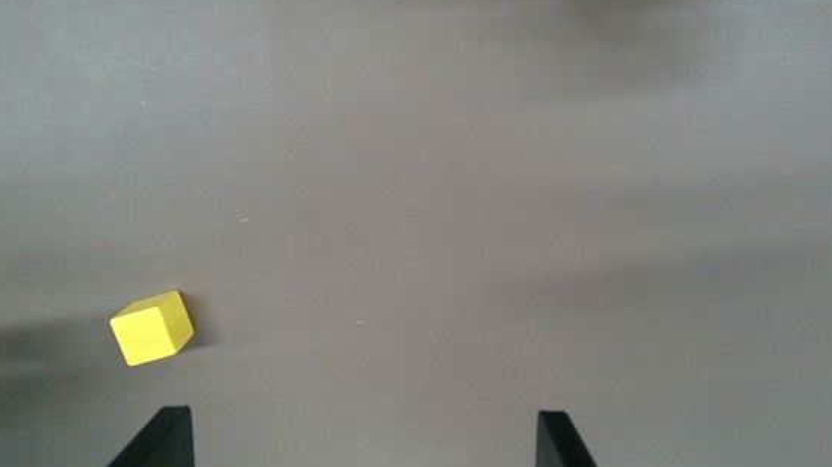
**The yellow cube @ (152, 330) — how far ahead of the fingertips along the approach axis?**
About 0.365 m along the axis.

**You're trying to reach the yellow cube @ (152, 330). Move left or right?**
Confirmed: left.

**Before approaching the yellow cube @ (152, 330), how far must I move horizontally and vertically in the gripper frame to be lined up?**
It's 0.222 m left and 0.091 m down.

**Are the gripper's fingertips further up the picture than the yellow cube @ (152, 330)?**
No.

